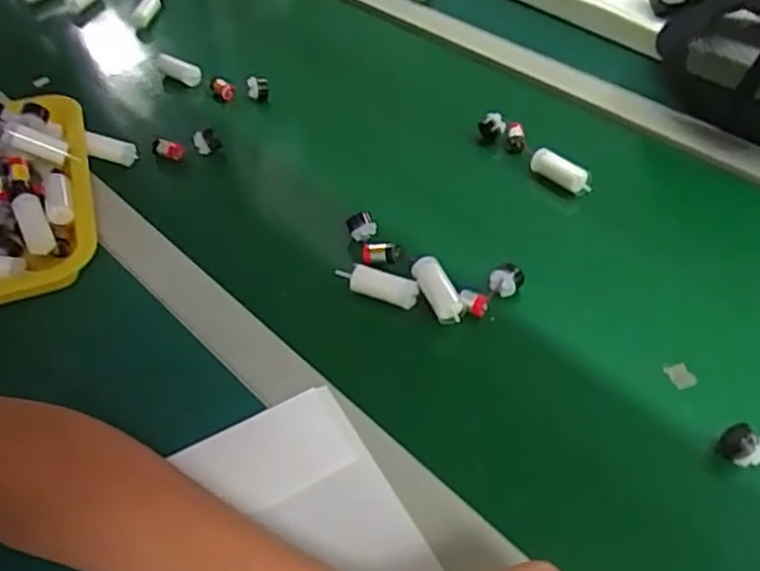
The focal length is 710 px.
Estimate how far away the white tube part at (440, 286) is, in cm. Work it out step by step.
Edge pixels: (419, 258), (458, 322)
Real span ≈ 5.5 cm
Span in the image = sqrt((458 - 419)^2 + (322 - 258)^2) = 75 px
Distance = focal length * real span / span in the image = 710 * 5.5 / 75 = 52.1 cm
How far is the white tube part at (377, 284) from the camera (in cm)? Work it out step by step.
Edge pixels: (335, 270), (417, 298)
Real span ≈ 6.6 cm
Span in the image = sqrt((417 - 335)^2 + (298 - 270)^2) = 87 px
Distance = focal length * real span / span in the image = 710 * 6.6 / 87 = 53.9 cm
